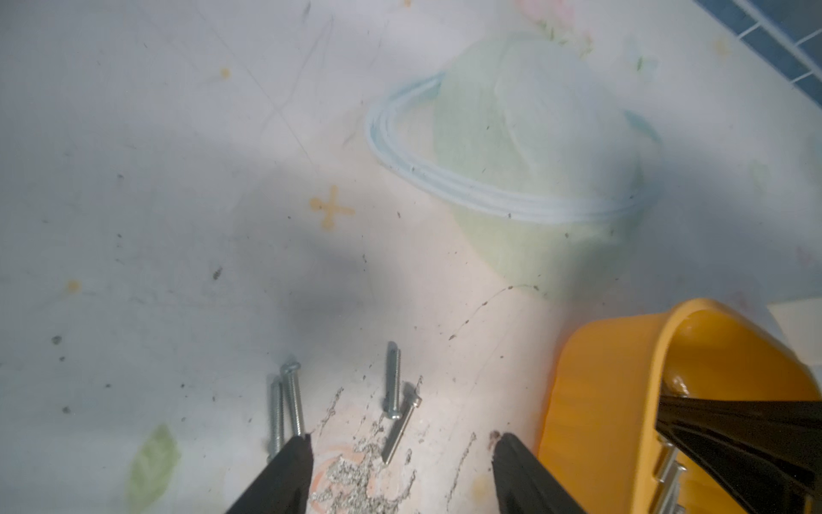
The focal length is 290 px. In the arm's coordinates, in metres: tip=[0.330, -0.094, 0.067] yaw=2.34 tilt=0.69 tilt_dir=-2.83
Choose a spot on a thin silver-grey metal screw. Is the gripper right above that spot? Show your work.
Thin silver-grey metal screw: at (392, 443)
Where the gripper would land: (362, 394)
Gap right in the picture ≈ 0.016 m
Gap up in the picture ≈ -0.024 m
Picture right, in the arm's axes = (cos(yaw), sin(yaw)) = (cos(2.34), sin(2.34)) = (-0.696, 0.718)
Picture up, in the arm's axes = (-sin(yaw), cos(yaw)) = (-0.718, -0.696)
Move = gap right × picture right + gap up × picture up = 0.016 × (-0.696, 0.718) + (-0.024) × (-0.718, -0.696) = (0.006, 0.028) m
Goal = tip + move = (0.330, -0.094) + (0.006, 0.028) = (0.336, -0.066) m
Distance to move = √(0.006² + 0.028²) = 0.029 m
Lined up (within 0.02 m)? 0.029 ≥ 0.02, so no
